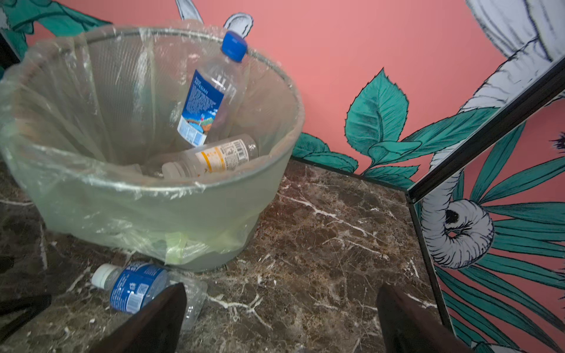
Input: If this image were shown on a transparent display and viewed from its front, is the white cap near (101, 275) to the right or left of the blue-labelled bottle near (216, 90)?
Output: Left
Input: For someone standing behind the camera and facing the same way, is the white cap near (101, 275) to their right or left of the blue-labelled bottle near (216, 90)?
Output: Left
